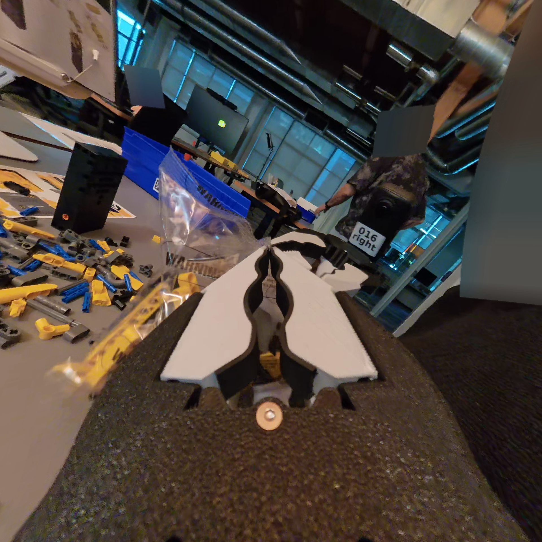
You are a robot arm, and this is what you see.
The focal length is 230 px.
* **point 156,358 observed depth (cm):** 7
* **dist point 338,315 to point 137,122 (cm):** 237
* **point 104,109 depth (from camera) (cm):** 172
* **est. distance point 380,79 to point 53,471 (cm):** 503
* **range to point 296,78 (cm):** 456
